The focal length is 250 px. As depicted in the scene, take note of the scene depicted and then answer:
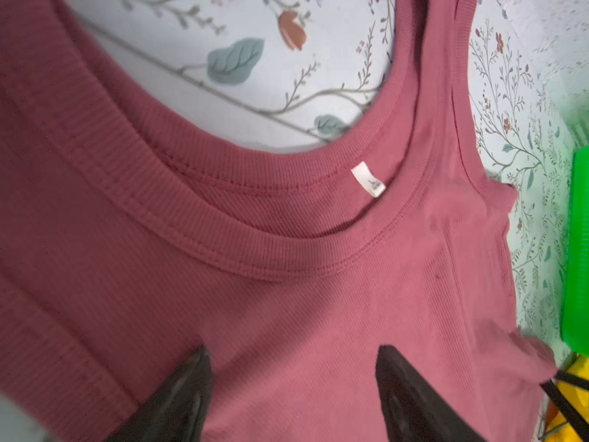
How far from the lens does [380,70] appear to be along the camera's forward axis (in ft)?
0.456

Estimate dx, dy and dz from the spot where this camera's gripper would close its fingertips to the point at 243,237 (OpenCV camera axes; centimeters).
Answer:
(-2.3, -4.4, 0.1)

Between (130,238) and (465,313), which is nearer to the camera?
(130,238)

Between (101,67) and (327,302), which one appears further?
(327,302)

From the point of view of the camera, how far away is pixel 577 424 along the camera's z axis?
24.9 cm

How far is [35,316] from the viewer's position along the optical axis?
0.071 m

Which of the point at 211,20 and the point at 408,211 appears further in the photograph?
the point at 408,211

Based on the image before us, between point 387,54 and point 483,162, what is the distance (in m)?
0.146

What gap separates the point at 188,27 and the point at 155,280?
8.5 centimetres

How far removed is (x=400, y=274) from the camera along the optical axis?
142 millimetres

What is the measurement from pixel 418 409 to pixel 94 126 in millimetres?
118

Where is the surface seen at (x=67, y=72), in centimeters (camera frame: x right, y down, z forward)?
(-6.5, -4.0, 7.2)

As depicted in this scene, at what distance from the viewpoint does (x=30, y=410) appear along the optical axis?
0.227 feet

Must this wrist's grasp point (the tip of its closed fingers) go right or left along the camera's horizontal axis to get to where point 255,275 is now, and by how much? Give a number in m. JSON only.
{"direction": "left", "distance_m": 0.019}

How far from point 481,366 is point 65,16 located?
29.7 cm

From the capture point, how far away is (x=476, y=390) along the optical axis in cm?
18.1

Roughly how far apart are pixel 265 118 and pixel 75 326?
0.093 m

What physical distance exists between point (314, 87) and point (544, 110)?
374 millimetres

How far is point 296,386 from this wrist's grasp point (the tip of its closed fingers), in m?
0.021

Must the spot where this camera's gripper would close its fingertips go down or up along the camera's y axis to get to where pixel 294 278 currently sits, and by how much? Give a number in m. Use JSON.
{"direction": "up", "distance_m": 0.026}

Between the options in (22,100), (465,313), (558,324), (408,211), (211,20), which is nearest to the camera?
(22,100)

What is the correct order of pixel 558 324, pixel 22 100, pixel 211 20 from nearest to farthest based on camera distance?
1. pixel 22 100
2. pixel 211 20
3. pixel 558 324

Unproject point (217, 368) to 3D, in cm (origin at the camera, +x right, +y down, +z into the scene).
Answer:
(-2.8, 5.1, 9.2)

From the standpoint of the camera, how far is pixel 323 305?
0.115m

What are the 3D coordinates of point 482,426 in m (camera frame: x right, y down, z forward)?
(0.151, 0.154, 0.194)

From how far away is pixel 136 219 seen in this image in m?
0.080

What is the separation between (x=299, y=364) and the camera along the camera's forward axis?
107 mm
